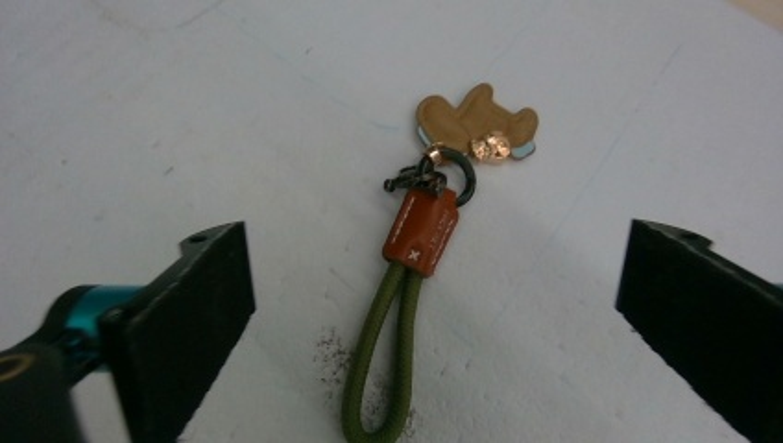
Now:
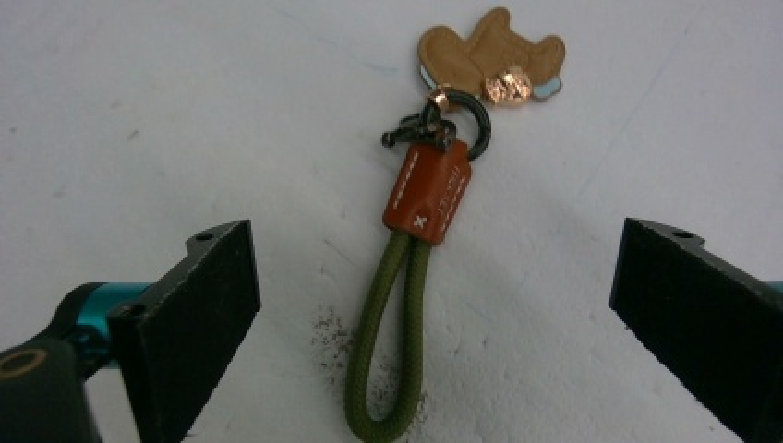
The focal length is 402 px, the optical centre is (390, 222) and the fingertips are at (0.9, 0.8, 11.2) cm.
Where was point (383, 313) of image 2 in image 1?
[379, 334]
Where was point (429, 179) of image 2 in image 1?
[423, 220]
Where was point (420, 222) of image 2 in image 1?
[414, 255]
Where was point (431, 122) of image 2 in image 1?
[426, 173]
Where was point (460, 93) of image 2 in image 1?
[451, 150]
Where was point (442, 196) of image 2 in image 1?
[433, 235]
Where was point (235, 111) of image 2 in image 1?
[258, 155]
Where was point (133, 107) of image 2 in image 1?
[171, 148]
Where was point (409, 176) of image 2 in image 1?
[405, 216]
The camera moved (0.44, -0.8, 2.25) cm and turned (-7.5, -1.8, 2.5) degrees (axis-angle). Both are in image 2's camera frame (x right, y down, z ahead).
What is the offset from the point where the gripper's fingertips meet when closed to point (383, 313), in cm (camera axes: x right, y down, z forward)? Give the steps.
Match in image 1: (379, 334)
Lens distortion: small
With the camera's turn undone = (379, 334) rotated by (7.5, 1.8, -2.5) degrees = (395, 279)
Parallax in y = 279 - 313 = -34 px
Pixels from centre = 279 - 222 = 57 px
Depth = (focal length · move down - pixels from centre · move ahead) / parallax = (402 · (-0.8) - 57 · 2.25) / (-34) = (-321.6 - 128.25) / (-34) = -449.85 / (-34) = 13.2 cm
Right of the camera = (x - centre x) · depth / focal length = (383 - 390) · 13.2 / 402 = -0.2 cm
Down from the camera = (y - centre y) · depth / focal length = (313 - 222) · 13.2 / 402 = 3.0 cm
Offset = (right, down, depth) - fingertips = (-0.2, 3.0, 13.2) - (0.9, 0.8, 11.2) = (-1.1, 2.2, 2.0) cm
Is that point where the fingertips would close? no
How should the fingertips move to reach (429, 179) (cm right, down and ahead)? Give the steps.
Match in image 1: (423, 220)
Lens distortion: small
With the camera's turn undone = (423, 220) rotated by (7.5, 1.8, -2.5) degrees = (435, 165)
Parallax in y = 165 - 179 = -14 px
Pixels from centre = 165 - 222 = -57 px
Depth = (focal length · move down - pixels from centre · move ahead) / parallax = (402 · (-0.8) - (-57) · 2.25) / (-14) = (-321.6 - (-128.25)) / (-14) = -193.35 / (-14) = 13.8 cm
Right of the camera = (x - centre x) · depth / focal length = (429 - 390) · 13.8 / 402 = 1.3 cm
Down from the camera = (y - centre y) · depth / focal length = (179 - 222) · 13.8 / 402 = -1.5 cm
Offset = (right, down, depth) - fingertips = (1.3, -1.5, 13.8) - (0.9, 0.8, 11.2) = (0.4, -2.3, 2.6) cm
Is that point where the fingertips would close? no
